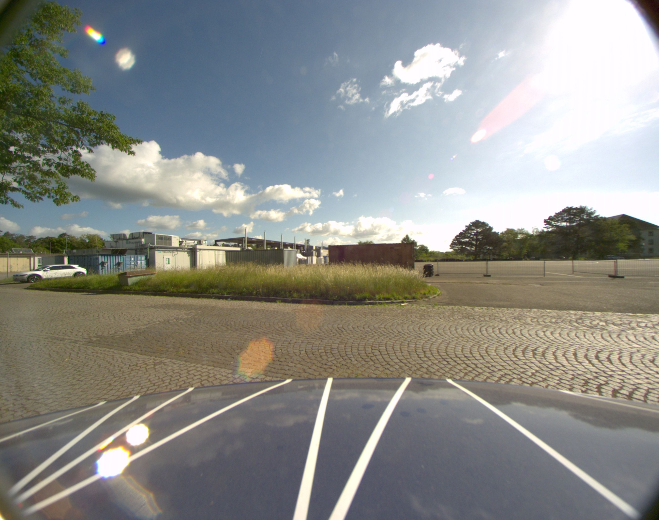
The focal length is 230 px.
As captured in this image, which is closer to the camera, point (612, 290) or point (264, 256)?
point (612, 290)

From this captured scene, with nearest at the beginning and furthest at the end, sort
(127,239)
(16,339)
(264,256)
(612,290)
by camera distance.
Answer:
(16,339), (612,290), (264,256), (127,239)

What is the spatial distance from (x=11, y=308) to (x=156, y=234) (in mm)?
25298

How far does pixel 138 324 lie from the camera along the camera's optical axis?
635 centimetres

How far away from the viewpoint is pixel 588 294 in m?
9.83

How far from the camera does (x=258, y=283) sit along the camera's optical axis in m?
11.3

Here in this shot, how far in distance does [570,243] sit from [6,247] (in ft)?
636

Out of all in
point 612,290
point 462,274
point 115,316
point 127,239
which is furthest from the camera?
point 127,239

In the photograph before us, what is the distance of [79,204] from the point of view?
1214 centimetres

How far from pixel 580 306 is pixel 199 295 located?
50.0 feet

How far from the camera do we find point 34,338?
5503mm

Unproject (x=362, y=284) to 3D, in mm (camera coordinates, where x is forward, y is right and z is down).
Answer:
(9694, 1310, 904)

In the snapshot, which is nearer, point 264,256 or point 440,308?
point 440,308

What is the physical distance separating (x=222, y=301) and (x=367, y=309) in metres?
6.72

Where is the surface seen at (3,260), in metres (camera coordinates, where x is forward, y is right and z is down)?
(50.60, -71.49, -0.37)

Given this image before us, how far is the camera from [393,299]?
8933 mm

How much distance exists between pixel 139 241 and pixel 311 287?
35.0 metres

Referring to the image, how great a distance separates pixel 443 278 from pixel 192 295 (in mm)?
16505

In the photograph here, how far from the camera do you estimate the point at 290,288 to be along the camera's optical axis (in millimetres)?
10658

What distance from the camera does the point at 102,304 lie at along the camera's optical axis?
32.3 feet

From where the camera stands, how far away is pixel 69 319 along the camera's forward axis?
23.8ft

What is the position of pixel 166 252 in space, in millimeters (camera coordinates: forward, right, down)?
(32679, -23193, -1493)

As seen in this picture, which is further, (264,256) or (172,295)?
(264,256)
